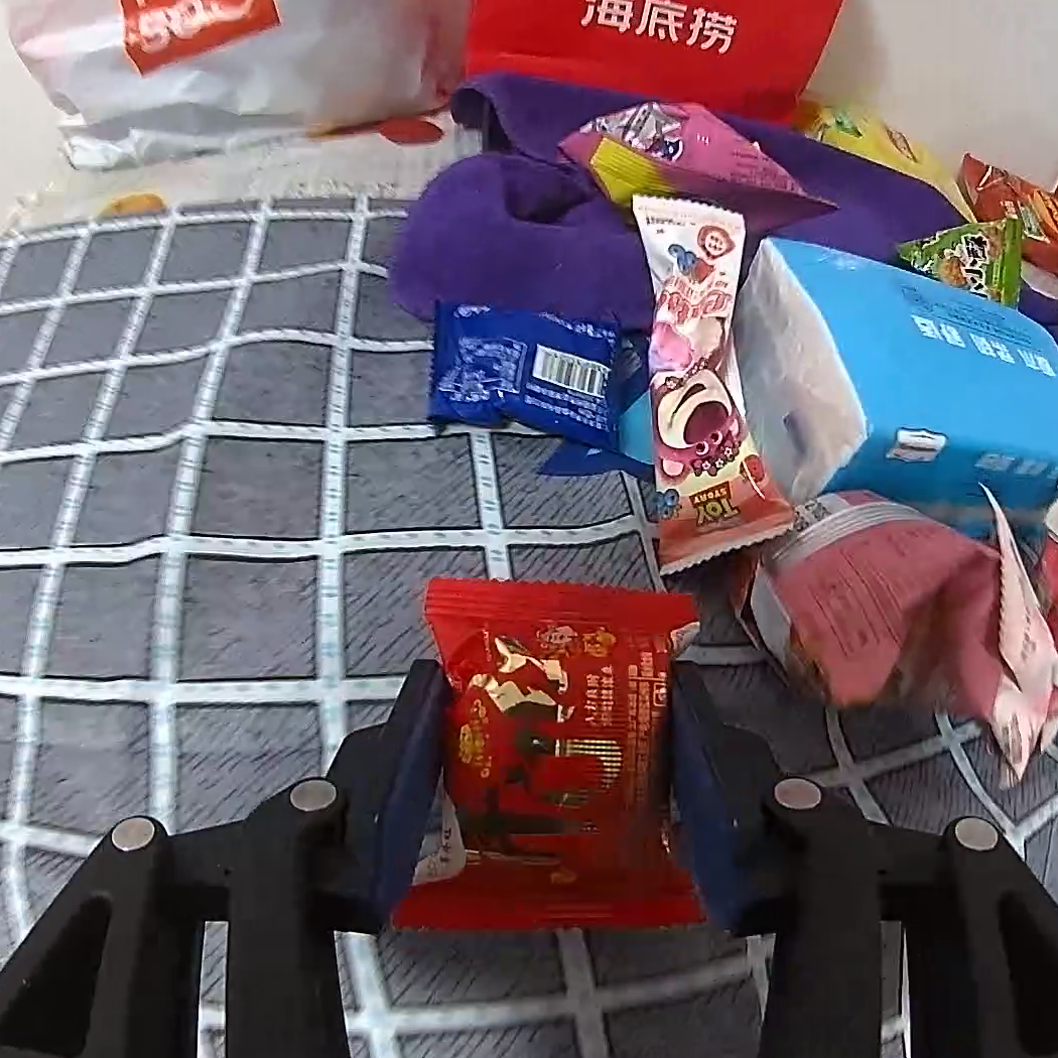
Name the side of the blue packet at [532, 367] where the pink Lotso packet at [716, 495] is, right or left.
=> right
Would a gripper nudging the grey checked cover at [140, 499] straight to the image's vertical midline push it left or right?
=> right
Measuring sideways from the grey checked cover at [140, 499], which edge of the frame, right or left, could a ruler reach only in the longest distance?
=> right
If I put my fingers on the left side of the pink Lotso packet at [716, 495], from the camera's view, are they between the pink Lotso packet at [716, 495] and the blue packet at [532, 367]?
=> yes
